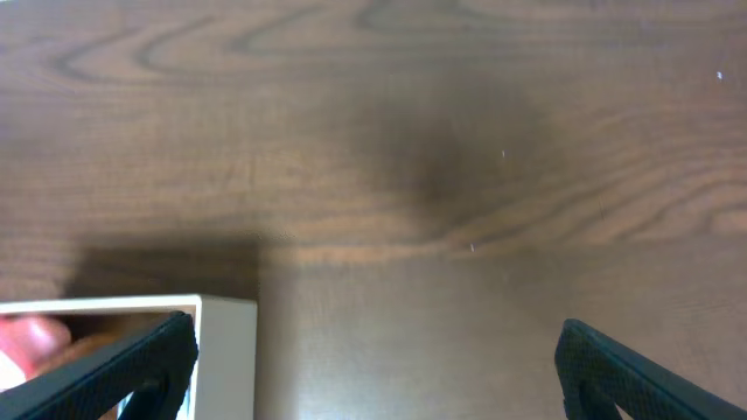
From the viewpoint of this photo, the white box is 9.6 in away.
